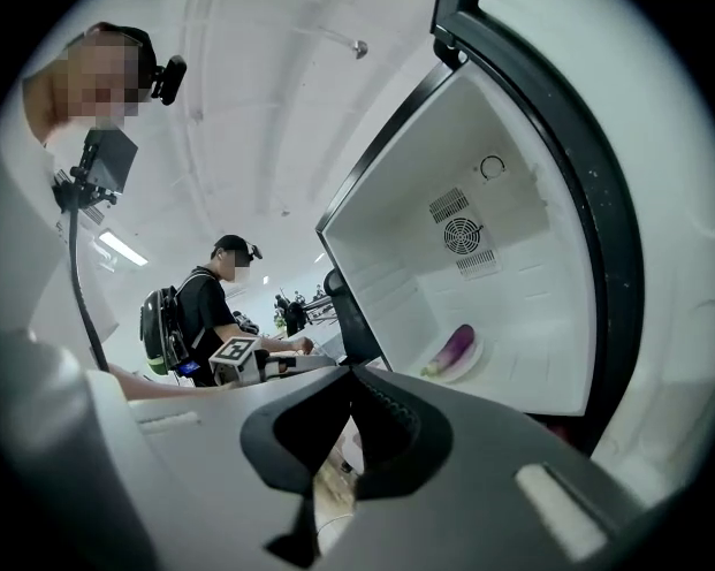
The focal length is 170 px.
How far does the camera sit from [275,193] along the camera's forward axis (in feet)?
11.060

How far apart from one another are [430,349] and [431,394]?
0.447m

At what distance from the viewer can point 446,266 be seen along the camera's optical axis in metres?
0.417

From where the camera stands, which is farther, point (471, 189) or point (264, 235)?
point (264, 235)

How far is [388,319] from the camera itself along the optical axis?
1.390 feet

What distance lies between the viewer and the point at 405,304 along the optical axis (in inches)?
18.19

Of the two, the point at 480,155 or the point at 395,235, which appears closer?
the point at 480,155

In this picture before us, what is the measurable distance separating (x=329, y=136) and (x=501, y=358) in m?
3.933

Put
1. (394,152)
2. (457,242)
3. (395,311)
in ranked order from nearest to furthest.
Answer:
1. (394,152)
2. (457,242)
3. (395,311)

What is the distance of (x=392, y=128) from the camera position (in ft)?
0.543

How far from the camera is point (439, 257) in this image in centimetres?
42.1

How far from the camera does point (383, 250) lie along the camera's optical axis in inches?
18.22

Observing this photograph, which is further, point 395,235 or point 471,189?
point 395,235

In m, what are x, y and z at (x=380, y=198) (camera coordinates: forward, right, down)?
(0.309, 0.044, -0.165)

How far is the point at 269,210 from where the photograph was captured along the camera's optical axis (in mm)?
3622

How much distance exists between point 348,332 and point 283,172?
351.3cm

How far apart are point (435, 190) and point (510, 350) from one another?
0.388m

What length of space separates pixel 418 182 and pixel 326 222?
20.4 cm

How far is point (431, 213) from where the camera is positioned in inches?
15.33

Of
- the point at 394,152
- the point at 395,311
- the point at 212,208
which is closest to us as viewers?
the point at 394,152

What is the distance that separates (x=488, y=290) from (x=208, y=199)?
4.217 meters

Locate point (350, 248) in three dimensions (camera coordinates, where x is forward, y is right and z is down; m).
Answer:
(0.413, -0.017, -0.090)

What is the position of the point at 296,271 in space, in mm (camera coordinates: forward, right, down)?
(4746, -1726, -409)
